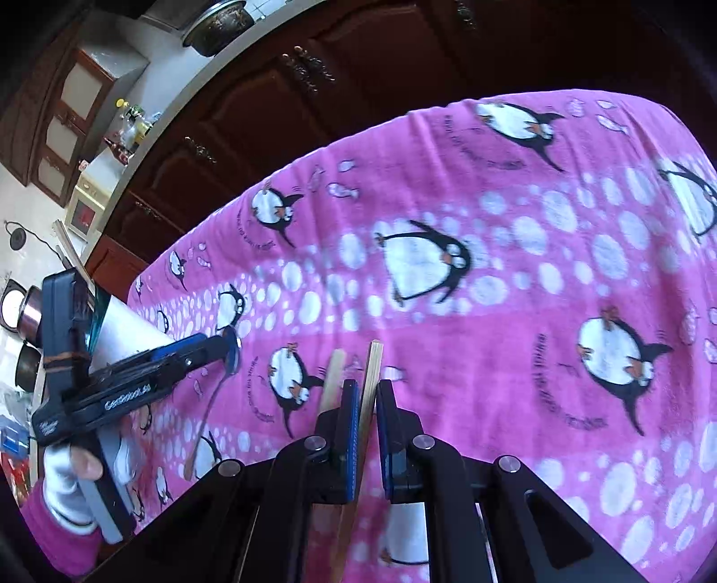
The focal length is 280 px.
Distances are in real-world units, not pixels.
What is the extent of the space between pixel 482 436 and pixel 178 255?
14.41 inches

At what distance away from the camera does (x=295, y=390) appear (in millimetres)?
170

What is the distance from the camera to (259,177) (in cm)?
78.1

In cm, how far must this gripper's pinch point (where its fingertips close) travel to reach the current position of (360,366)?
2.8

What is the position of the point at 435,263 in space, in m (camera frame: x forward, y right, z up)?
(0.151, 0.042, 0.031)

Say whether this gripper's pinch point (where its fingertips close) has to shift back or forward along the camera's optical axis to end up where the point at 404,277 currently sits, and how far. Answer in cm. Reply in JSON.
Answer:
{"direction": "forward", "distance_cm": 3.0}

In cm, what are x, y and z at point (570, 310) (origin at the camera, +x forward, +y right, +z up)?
(10.6, 10.1, 0.4)

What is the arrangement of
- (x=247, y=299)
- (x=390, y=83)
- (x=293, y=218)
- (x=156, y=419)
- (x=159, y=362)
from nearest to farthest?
1. (x=159, y=362)
2. (x=293, y=218)
3. (x=247, y=299)
4. (x=156, y=419)
5. (x=390, y=83)

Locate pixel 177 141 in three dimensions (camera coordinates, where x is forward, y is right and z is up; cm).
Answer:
(59.2, -58.1, 55.9)

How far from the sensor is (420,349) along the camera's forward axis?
0.464 feet

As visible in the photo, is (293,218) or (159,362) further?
(293,218)

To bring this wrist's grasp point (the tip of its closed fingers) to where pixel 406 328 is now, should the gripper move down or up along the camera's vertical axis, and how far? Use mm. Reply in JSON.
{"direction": "up", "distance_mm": 31}

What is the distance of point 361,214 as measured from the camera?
0.566 ft

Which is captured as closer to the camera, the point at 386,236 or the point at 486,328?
the point at 486,328

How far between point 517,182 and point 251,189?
21.6 centimetres

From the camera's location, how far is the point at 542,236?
11.8cm

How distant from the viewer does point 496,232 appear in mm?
132

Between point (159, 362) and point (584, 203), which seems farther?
point (159, 362)

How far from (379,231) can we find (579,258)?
120 mm

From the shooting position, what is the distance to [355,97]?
556mm

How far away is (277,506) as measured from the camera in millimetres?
54

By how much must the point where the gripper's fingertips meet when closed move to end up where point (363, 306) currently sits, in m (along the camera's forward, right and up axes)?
(0.040, 0.000, 0.044)

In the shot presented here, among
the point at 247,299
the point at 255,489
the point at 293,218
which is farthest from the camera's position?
the point at 247,299

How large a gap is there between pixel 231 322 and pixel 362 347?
146 mm

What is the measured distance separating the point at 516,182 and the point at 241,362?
23.2 centimetres

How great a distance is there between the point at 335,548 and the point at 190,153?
3.285 ft

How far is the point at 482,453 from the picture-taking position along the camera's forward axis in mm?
103
